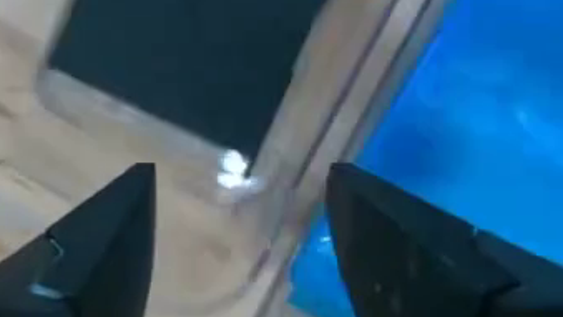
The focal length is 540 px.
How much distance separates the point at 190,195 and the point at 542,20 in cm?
18.5

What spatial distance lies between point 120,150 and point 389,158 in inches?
5.52

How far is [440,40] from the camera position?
0.250 metres

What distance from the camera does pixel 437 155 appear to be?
0.258 m

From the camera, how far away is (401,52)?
0.892 ft

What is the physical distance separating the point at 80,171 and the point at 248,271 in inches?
4.21

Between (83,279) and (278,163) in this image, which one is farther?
(278,163)

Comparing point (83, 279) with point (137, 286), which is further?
point (137, 286)

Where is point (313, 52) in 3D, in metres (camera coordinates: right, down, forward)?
(0.015, -0.054, 0.275)

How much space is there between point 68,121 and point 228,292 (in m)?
0.128

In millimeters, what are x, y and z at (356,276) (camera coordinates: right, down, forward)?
(12, 20, 98)

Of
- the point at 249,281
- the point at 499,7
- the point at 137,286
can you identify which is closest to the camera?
the point at 137,286

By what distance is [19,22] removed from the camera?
285 mm

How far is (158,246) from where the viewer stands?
0.293 meters

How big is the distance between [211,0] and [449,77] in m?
0.122

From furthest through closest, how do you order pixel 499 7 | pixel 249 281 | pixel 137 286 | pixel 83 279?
pixel 249 281
pixel 499 7
pixel 137 286
pixel 83 279

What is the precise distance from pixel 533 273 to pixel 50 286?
0.056 metres

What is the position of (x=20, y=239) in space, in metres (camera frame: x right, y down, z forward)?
(-0.151, 0.048, 0.300)

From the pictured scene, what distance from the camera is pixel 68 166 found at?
0.293 meters

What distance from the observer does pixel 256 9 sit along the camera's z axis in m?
0.274

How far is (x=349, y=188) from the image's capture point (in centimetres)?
9.7

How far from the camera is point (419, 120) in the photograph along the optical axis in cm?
25.5
